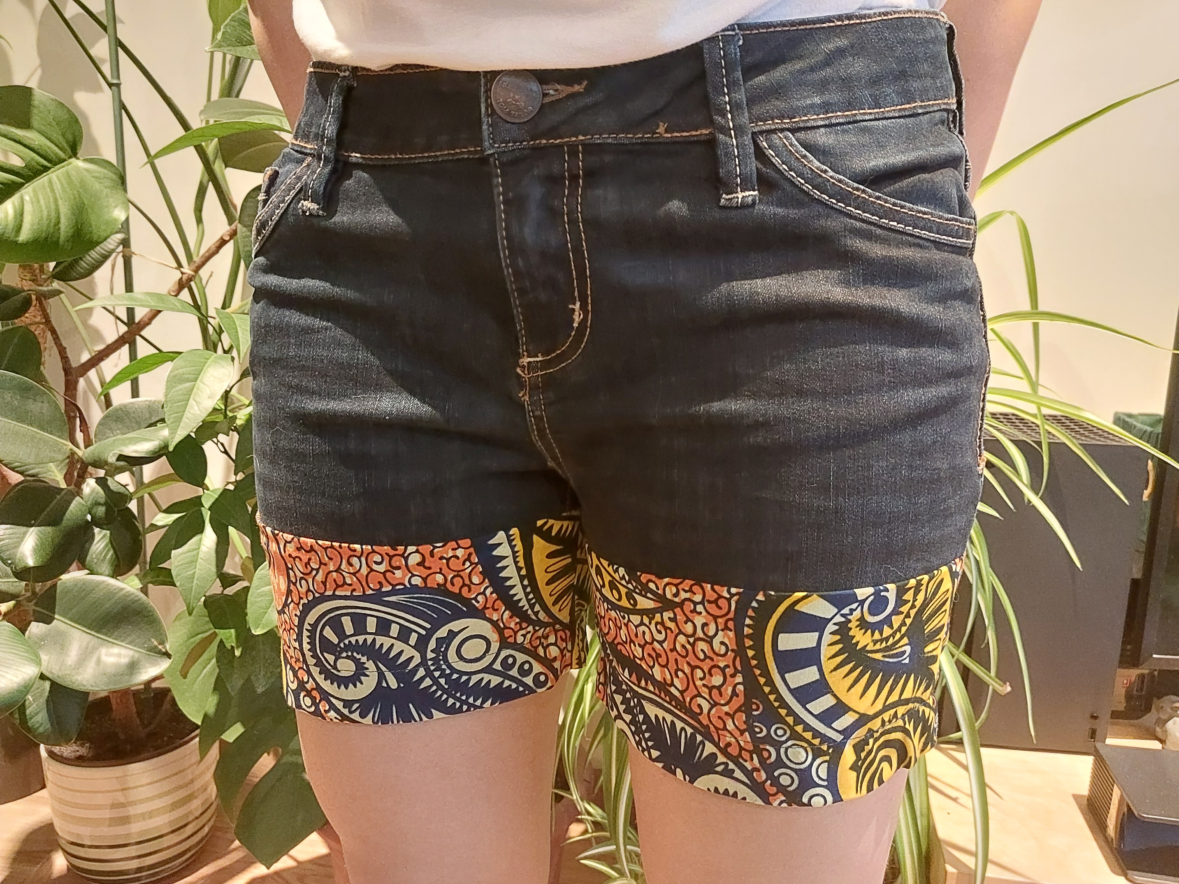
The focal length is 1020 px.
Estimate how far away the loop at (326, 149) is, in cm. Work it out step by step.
Opposite edges: (344, 65), (310, 216)
True size ≈ 7.0 cm
Size in pixels = √((344 − 310)² + (216 − 65)²) = 155 px
Depth = focal length × true size / size in pixels = 1020 × 7.0 / 155 = 46.1 cm
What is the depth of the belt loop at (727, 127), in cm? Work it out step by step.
Opposite edges: (720, 32), (740, 206)
True size ≈ 6.8 cm
Size in pixels = √((740 − 720)² + (206 − 32)²) = 175 px
Depth = focal length × true size / size in pixels = 1020 × 6.8 / 175 = 39.6 cm
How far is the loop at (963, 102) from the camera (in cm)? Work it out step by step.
Opposite edges: (954, 22), (970, 175)
True size ≈ 6.8 cm
Size in pixels = √((970 − 954)² + (175 − 22)²) = 154 px
Depth = focal length × true size / size in pixels = 1020 × 6.8 / 154 = 45.0 cm
